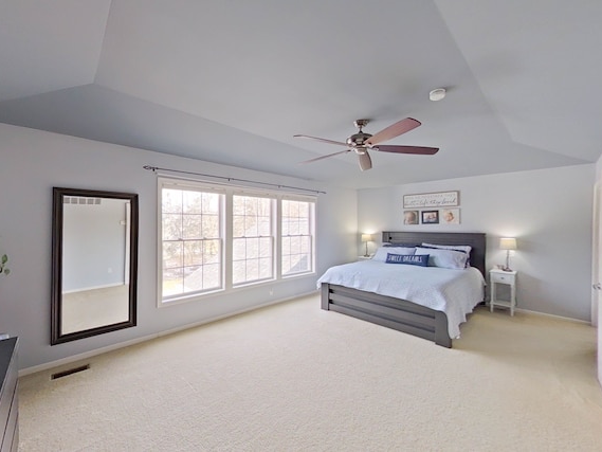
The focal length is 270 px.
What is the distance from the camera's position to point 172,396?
241 centimetres

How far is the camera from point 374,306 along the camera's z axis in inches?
159

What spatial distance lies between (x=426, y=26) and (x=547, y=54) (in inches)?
32.3

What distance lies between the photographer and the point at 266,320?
4215mm

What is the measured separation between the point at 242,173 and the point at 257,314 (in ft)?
7.67

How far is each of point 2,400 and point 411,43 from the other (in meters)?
2.81

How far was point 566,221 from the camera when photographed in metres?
4.05

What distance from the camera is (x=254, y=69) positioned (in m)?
2.03

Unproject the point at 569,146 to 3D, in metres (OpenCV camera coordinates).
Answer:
(3.40, -1.00, 3.31)

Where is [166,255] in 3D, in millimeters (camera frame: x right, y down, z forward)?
(-1847, 411, 3839)

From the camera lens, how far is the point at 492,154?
3.90 metres

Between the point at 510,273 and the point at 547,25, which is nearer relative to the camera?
the point at 547,25

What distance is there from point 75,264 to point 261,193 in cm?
268

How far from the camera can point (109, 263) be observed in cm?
334

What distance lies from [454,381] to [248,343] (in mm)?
2294

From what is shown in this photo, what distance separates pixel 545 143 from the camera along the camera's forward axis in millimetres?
3352

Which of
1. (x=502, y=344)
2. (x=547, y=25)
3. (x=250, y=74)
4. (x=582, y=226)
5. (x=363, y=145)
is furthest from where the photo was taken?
(x=582, y=226)

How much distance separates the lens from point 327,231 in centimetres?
606

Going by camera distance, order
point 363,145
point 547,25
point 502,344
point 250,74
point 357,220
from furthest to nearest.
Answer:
point 357,220 > point 502,344 > point 363,145 > point 250,74 > point 547,25

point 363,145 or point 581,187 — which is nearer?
point 363,145

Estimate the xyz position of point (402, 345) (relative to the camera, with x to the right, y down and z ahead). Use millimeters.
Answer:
(1259, 1475, 3306)

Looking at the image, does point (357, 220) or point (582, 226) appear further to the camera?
point (357, 220)

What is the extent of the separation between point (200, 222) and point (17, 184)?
1.93m
